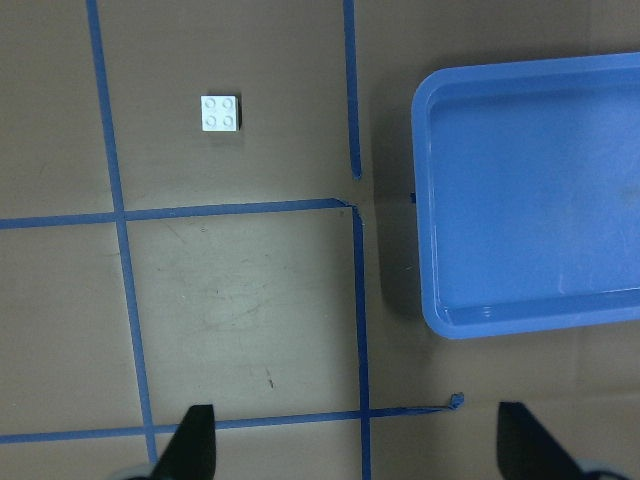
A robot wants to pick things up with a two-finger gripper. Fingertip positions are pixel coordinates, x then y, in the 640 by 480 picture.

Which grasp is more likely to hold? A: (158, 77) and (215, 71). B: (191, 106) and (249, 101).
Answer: B

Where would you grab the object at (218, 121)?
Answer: [[192, 114], [249, 115]]

